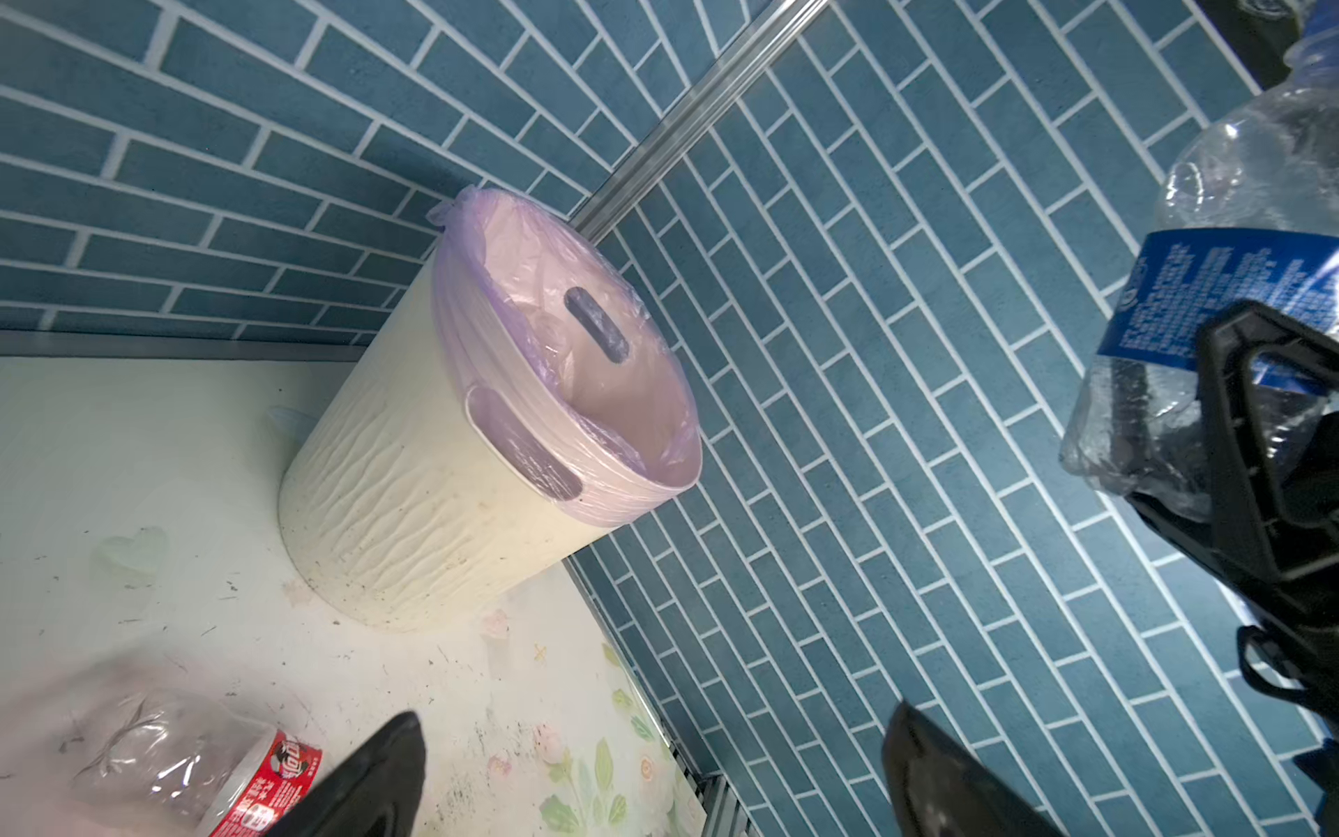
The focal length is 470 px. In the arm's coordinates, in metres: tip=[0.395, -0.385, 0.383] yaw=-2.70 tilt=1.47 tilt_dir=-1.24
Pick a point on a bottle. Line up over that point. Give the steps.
Bottle: at (1211, 271)
Spot straight below the gripper: below the image
Error right in the image: about 0.100 m
Error up in the image: about 0.131 m
Image right, in the arm's axes = (cos(yaw), sin(yaw)) = (cos(-2.70), sin(-2.70)) = (-0.904, -0.427)
Image up, in the arm's axes = (-sin(yaw), cos(yaw)) = (0.427, -0.904)
Move = error right * image right + error up * image up = 0.100 * (-0.904, -0.427) + 0.131 * (0.427, -0.904) = (-0.034, -0.161) m
New position = tip + move = (0.395, -0.385) + (-0.034, -0.161) = (0.361, -0.546) m
Length of the move = sqrt((-0.034)^2 + (-0.161)^2) = 0.165 m
Lined up to begin with (within 0.02 m)? 0.165 >= 0.02, so no
